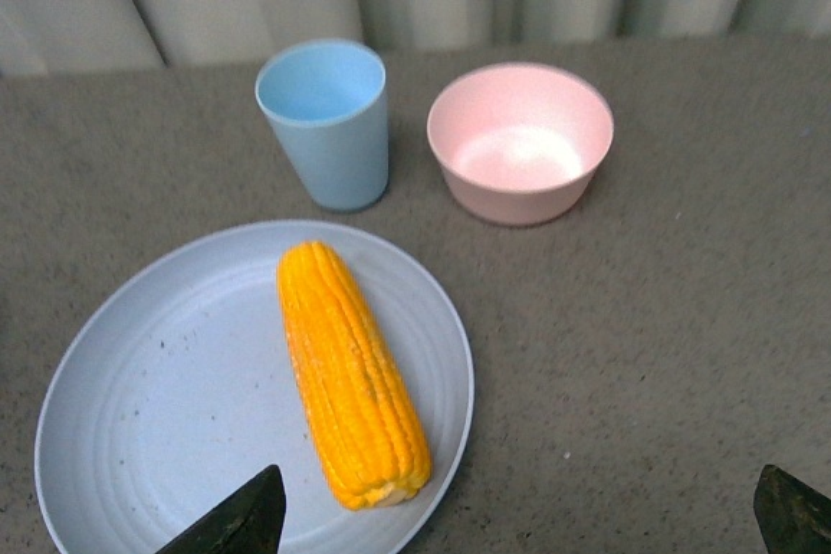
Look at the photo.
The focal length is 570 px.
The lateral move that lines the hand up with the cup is 3.9 in left.
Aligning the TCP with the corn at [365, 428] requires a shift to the left.
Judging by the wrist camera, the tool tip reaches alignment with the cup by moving up.
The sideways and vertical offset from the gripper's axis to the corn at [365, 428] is 2.0 in left and 3.6 in down.
